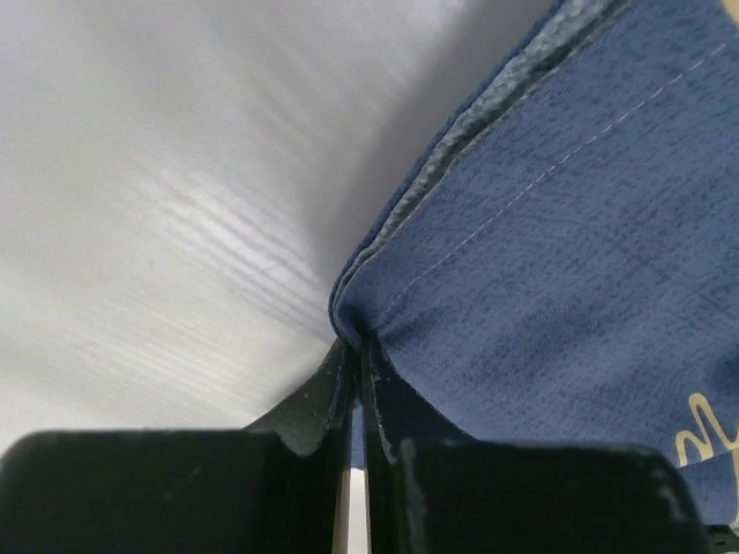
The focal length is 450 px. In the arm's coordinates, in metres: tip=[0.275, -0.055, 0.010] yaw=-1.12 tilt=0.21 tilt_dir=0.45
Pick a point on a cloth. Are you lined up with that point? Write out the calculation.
Cloth: at (545, 282)
Going straight down, the gripper lands at: (358, 342)
Error right in the image ≈ 0.054 m
Error up in the image ≈ 0.028 m
Image right, in the arm's axes = (cos(yaw), sin(yaw)) = (cos(-1.12), sin(-1.12)) = (0.436, -0.900)
Image up, in the arm's axes = (-sin(yaw), cos(yaw)) = (0.900, 0.436)
Move = error right × image right + error up × image up = 0.054 × (0.436, -0.900) + 0.028 × (0.900, 0.436) = (0.049, -0.036) m
Goal = tip + move = (0.275, -0.055) + (0.049, -0.036) = (0.324, -0.091) m
Distance to move = √(0.049² + (-0.036)²) = 0.061 m
Lined up (within 0.02 m)? 0.061 ≥ 0.02, so no
